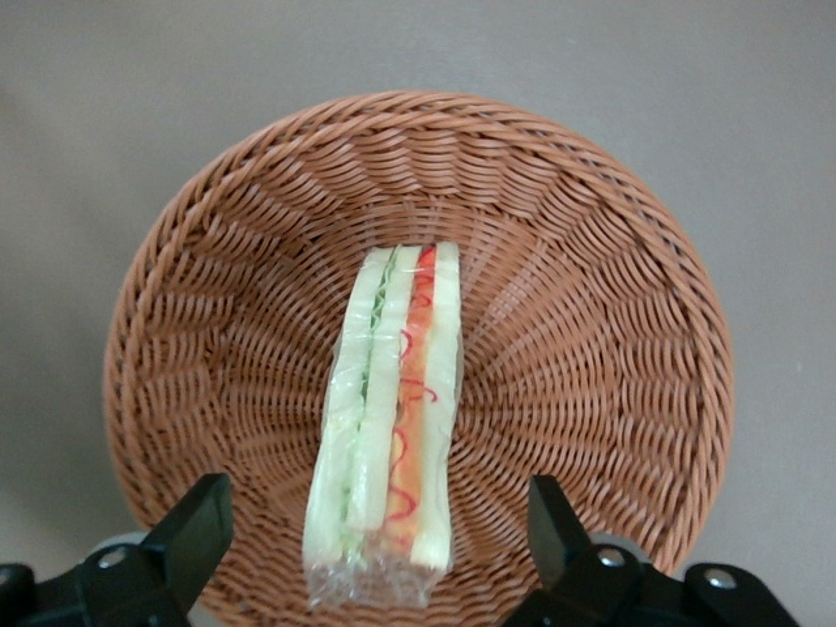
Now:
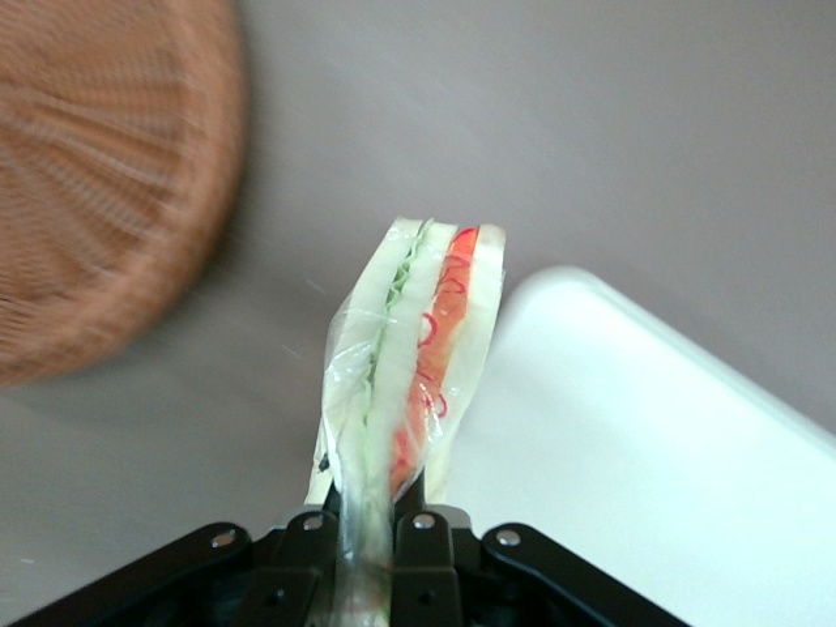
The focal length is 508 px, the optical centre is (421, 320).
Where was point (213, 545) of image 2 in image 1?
on the gripper
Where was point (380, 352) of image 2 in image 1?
moved
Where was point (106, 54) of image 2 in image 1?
[540, 388]
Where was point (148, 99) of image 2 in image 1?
[564, 434]
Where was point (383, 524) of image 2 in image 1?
moved
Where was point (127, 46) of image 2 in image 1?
[563, 386]
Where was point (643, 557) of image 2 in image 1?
out of view
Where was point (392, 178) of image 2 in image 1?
[745, 533]
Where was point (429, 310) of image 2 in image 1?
moved
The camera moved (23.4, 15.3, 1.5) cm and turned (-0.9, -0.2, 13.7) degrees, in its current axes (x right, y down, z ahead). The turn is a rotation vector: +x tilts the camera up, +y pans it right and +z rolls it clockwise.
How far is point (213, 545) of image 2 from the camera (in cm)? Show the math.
Same point in image 1: it moves with the camera, so can't triangulate
Estimated depth ≈ 10.6 cm
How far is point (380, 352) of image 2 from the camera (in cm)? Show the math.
Same point in image 1: it moved, so can't triangulate
Estimated depth ≈ 14.5 cm
